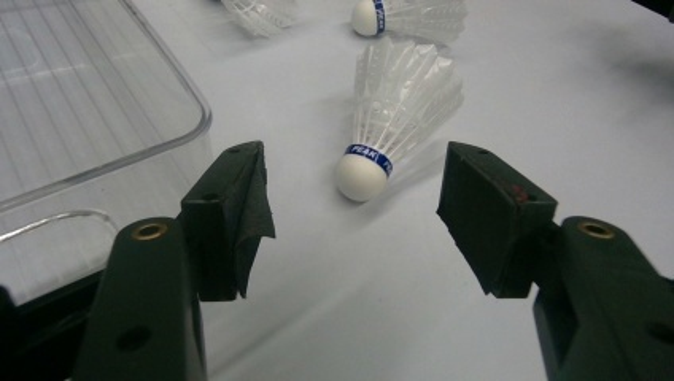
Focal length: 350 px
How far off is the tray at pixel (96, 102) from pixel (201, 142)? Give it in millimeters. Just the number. 63
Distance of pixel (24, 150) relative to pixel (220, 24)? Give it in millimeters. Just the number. 147
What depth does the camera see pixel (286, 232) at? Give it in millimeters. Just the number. 163
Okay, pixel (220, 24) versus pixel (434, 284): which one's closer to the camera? pixel (434, 284)
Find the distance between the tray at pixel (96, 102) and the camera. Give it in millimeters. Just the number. 187
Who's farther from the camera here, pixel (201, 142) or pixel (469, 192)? pixel (201, 142)
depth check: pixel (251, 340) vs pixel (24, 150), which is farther pixel (24, 150)
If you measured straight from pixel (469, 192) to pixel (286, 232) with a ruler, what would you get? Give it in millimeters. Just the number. 99
